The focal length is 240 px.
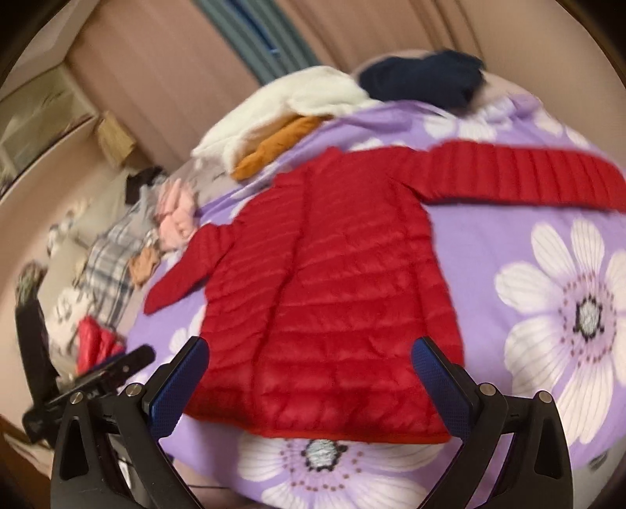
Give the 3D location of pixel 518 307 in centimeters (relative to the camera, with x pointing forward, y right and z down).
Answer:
(15.3, 18.0, 3.6)

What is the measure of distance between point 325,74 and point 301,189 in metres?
0.358

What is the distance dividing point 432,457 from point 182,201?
2.823ft

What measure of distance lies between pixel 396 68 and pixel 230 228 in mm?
555

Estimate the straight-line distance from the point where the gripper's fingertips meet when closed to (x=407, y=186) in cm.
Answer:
30.1

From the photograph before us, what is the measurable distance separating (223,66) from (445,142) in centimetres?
121.0

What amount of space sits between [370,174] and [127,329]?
79.0 centimetres

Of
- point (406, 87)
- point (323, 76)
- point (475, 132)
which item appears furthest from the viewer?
point (323, 76)

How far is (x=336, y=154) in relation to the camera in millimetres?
507

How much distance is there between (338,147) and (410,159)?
200 mm

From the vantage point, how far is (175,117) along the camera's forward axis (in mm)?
1082

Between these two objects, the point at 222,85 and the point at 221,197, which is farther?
the point at 222,85

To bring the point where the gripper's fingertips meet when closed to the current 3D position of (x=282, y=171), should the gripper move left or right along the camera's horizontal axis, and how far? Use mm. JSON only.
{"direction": "left", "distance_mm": 75}

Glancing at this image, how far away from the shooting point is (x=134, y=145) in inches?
42.40

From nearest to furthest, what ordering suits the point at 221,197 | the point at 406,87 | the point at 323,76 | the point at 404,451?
the point at 404,451, the point at 406,87, the point at 323,76, the point at 221,197

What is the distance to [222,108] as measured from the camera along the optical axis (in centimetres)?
107.7

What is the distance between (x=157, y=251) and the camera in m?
0.764

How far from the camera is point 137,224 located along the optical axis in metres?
0.842

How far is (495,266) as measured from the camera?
186mm

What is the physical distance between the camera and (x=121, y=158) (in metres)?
1.126

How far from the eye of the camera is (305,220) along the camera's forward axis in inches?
17.06

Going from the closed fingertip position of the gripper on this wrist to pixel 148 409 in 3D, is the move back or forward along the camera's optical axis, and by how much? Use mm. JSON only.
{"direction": "back", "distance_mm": 72}

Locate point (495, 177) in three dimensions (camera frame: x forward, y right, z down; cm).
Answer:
(23.9, 24.3, -11.7)

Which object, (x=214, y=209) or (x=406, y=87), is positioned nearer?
(x=406, y=87)

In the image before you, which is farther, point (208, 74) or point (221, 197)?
point (208, 74)

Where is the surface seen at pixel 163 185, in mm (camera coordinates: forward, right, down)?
(732, -542, -292)

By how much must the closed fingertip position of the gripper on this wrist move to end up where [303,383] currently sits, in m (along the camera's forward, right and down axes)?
(0.094, -0.010, 0.081)
